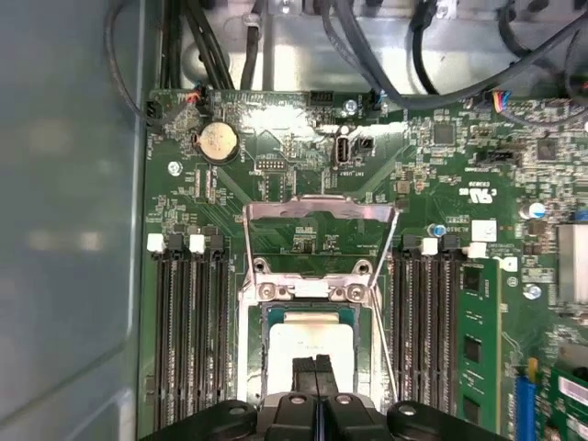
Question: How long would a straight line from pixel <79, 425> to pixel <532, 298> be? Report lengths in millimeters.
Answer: ~224 millimeters

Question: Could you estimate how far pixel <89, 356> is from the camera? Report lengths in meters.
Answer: ~0.148 meters

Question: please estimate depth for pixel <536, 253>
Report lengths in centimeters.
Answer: ~19.6 centimeters

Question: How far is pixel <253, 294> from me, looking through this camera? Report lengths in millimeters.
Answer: ~191 millimeters

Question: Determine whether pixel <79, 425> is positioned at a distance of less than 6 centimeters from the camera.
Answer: no

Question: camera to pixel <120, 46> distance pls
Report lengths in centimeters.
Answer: ~17.0 centimeters

